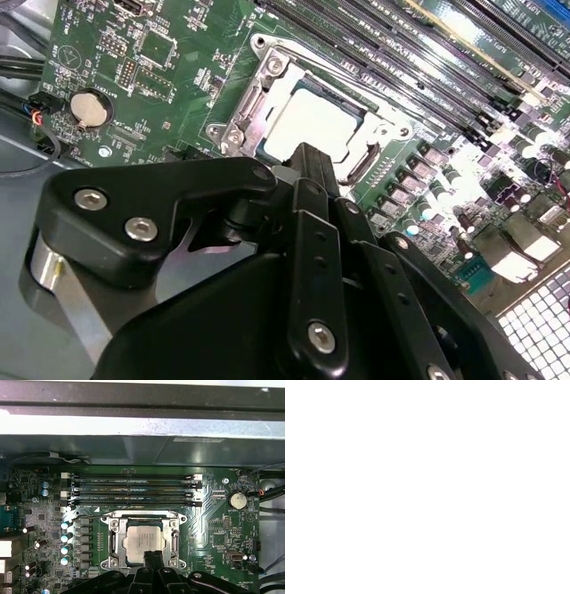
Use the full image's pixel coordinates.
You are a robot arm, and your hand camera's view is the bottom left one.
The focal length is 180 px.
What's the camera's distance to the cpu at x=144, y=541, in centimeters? 20.6
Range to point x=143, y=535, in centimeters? 20.6
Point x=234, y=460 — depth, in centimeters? 17.3
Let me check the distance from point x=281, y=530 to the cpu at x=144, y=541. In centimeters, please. 18.7
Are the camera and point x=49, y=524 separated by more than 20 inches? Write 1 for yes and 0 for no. 0
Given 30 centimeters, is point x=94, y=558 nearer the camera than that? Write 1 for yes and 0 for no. 1
